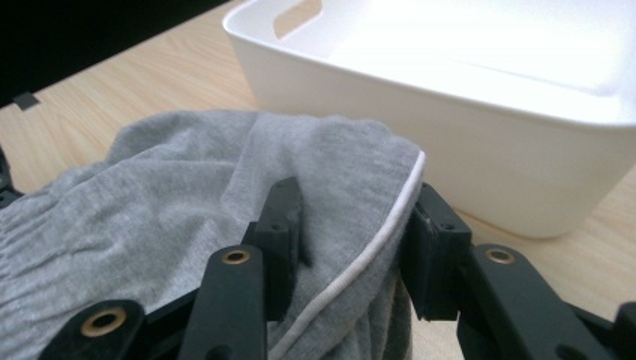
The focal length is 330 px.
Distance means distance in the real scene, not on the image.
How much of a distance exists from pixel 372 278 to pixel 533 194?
128mm

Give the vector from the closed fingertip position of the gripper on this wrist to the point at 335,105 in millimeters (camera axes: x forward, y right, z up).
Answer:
(97, 3, 54)

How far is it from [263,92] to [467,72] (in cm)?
19.9

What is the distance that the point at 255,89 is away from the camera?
0.868ft

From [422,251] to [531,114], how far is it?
9.2 centimetres

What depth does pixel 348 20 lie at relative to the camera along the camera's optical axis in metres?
0.359

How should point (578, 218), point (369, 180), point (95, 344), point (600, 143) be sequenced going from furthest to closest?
point (578, 218)
point (600, 143)
point (369, 180)
point (95, 344)

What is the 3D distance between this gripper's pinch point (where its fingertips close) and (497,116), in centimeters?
8.2

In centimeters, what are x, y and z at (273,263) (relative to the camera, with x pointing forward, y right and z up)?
(7.2, -1.0, -1.9)

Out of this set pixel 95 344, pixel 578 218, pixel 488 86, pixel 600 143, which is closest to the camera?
pixel 95 344

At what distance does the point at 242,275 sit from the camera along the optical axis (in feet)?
0.198

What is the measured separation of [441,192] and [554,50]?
192 mm

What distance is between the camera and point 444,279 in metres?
0.075

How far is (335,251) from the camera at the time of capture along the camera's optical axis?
0.083m

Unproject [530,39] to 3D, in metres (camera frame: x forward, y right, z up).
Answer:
(0.289, 0.190, 0.125)

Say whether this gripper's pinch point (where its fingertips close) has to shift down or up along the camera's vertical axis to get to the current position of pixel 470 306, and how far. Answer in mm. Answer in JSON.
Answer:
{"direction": "down", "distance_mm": 20}

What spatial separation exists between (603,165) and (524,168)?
0.029 metres

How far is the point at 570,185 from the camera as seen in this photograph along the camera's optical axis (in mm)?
150

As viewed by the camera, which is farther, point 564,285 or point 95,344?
point 564,285

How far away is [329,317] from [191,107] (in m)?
0.325

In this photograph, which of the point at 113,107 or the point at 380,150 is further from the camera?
the point at 113,107

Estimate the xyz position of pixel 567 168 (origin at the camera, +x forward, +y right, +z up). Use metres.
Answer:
(0.143, 0.111, 0.005)

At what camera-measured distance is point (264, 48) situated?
0.695 feet

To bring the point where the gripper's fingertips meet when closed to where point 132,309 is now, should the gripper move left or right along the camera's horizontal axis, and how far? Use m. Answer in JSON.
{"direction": "left", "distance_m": 0.039}

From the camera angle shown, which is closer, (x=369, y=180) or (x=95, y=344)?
(x=95, y=344)

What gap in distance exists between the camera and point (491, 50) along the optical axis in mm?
313

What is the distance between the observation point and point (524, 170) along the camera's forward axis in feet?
0.507
